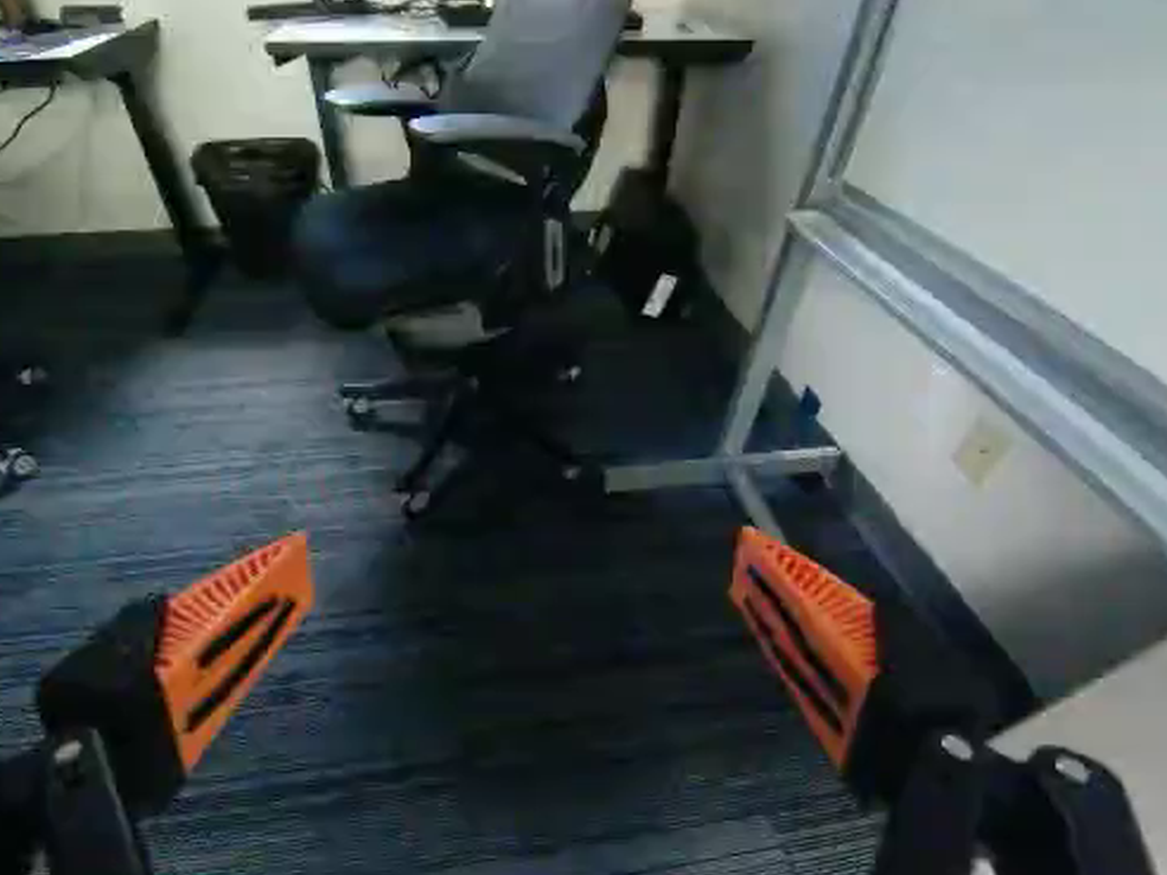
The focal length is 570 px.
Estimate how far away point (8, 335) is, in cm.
167.3
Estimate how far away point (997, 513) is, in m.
0.89
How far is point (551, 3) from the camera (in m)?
0.90
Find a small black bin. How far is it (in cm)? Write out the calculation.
Position in the image: (257, 200)
Opposite edges: (254, 138), (254, 276)
Apparent span = 276 - 138 = 138 px
Physical span ≈ 43.9 cm
Distance = focal length × physical span / apparent span = 570 × 43.9 / 138 = 181.3 cm
